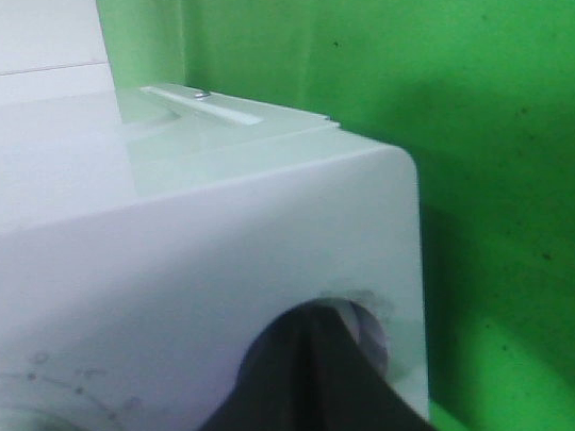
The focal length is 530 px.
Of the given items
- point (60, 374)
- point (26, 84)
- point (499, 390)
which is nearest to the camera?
point (60, 374)

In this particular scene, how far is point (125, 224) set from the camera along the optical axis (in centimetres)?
8.8

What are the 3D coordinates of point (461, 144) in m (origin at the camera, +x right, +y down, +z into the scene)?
(0.038, -0.015, 0.115)

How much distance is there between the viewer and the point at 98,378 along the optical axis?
3.57 inches

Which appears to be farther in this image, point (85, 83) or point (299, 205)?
point (85, 83)

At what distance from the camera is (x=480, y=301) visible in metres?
0.118

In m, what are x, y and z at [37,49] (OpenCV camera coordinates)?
(-0.344, -0.229, 0.743)

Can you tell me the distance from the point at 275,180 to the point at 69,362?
0.151ft

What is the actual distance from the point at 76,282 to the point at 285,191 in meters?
0.039

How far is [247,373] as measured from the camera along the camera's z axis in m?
0.089

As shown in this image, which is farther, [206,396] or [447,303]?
[447,303]

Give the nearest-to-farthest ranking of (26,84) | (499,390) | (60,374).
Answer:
1. (60,374)
2. (499,390)
3. (26,84)

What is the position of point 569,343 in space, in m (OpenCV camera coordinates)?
(0.052, 0.024, 0.099)

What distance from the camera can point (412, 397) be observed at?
12.5 centimetres

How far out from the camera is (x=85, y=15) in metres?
0.745

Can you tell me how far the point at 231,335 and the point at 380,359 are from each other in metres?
0.037

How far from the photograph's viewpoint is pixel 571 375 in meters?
0.100

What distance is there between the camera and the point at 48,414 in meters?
0.088

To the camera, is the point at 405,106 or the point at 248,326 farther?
the point at 405,106

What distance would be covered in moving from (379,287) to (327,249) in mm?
16

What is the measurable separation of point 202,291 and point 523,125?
0.217 feet

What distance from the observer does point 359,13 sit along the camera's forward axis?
14.0 cm

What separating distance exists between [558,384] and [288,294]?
55mm
